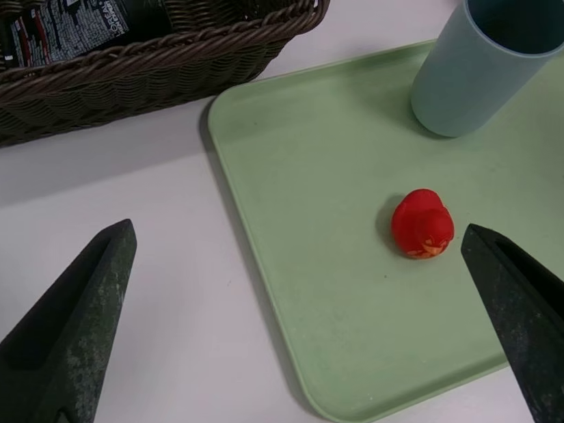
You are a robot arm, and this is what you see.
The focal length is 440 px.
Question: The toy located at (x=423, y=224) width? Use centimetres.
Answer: About 4 cm.

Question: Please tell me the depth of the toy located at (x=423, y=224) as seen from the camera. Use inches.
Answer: Somewhere near 12 in.

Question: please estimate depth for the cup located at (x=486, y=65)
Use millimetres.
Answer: Roughly 280 mm from the viewpoint.

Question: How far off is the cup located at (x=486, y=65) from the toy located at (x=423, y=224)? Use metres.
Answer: Around 0.11 m, point to point.

